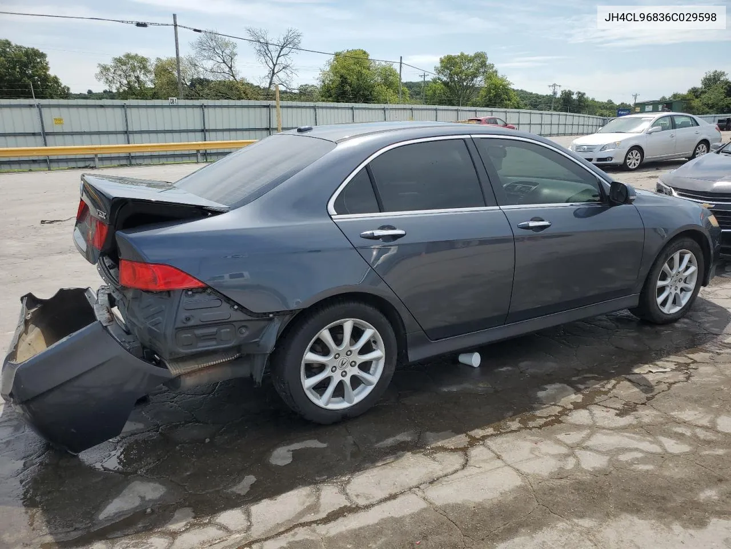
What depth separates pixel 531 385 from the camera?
12.4ft

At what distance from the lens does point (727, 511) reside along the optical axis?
8.24 feet

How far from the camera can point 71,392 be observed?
104 inches

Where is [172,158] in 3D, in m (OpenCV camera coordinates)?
(-8.42, -5.04, 24.84)

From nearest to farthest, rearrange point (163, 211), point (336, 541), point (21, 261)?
1. point (336, 541)
2. point (163, 211)
3. point (21, 261)

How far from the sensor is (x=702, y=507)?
8.34 feet

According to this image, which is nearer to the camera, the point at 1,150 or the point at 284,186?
the point at 284,186

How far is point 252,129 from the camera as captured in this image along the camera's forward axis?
2894 cm

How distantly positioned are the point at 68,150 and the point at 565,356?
19.3m

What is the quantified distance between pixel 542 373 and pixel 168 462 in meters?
2.48

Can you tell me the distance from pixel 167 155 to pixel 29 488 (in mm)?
23650

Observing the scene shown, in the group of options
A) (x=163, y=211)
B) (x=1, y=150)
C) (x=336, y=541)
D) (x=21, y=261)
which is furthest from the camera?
(x=1, y=150)

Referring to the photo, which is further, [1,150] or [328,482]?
[1,150]

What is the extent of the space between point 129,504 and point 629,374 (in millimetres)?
3197

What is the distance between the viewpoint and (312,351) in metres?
3.14

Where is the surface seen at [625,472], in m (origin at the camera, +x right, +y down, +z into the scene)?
(1.27, 0.97, 2.80)

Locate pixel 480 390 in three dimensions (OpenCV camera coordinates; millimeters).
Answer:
(746, 753, 3713)

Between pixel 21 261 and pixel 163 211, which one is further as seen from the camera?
pixel 21 261

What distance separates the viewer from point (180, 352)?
107 inches

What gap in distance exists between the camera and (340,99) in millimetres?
65312

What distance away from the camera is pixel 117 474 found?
284 centimetres

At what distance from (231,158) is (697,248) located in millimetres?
3816

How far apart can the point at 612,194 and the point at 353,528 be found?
9.70 feet
